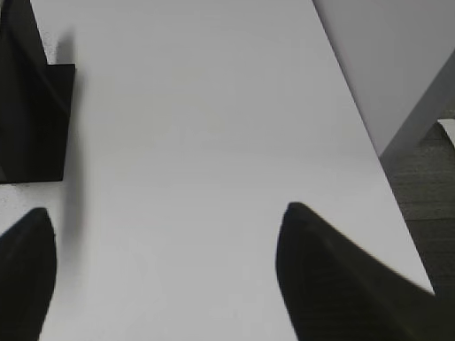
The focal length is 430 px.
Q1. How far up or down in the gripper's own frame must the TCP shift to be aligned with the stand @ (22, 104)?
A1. Down by 1.9 inches.

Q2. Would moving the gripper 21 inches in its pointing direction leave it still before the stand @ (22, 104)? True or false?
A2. False.

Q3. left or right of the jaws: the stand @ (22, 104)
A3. Left.

